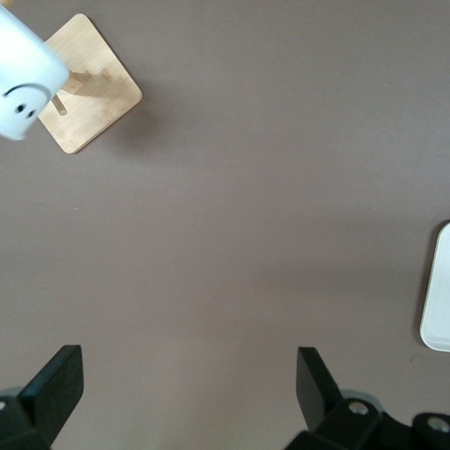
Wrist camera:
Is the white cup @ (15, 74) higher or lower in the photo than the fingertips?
The white cup @ (15, 74) is higher in the photo.
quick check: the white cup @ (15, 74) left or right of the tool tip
I'm going with left.
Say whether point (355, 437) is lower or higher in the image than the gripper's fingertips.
In the image, point (355, 437) appears lower than the gripper's fingertips.
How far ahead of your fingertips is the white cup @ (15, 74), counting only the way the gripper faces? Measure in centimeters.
Roughly 16.7 cm.
